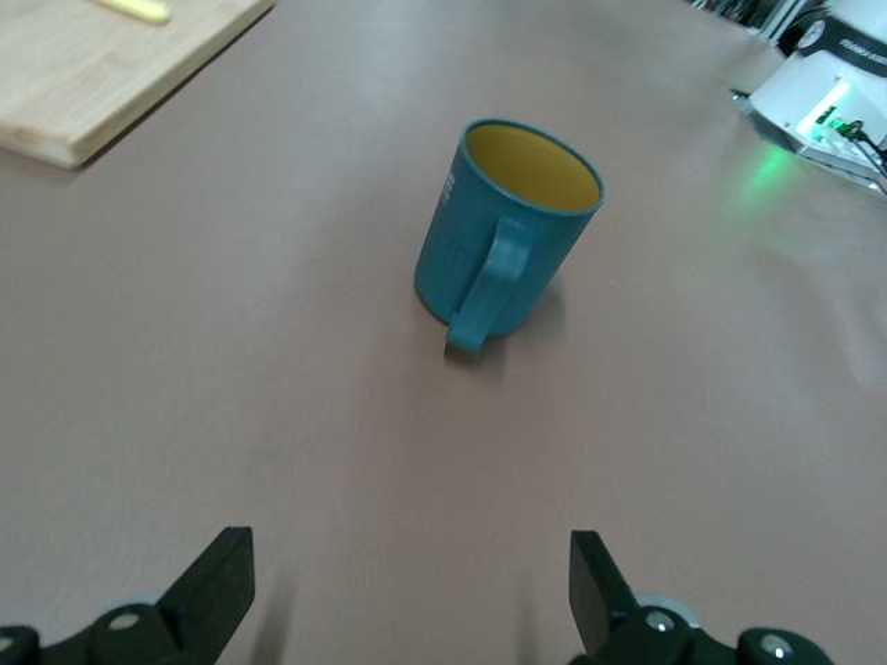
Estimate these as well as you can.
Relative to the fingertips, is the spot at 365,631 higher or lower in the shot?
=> lower
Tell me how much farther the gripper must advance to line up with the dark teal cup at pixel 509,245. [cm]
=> 9.4
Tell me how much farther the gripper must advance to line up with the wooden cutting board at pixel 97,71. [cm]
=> 19.1
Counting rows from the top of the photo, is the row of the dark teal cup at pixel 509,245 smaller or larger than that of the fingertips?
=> smaller
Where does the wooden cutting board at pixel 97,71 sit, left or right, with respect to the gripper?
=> left
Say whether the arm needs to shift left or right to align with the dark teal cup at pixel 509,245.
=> right
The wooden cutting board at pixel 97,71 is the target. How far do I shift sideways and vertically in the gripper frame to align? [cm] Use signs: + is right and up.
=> [-21.1, 21.5]
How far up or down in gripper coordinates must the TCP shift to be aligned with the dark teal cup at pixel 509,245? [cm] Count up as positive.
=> 9.7
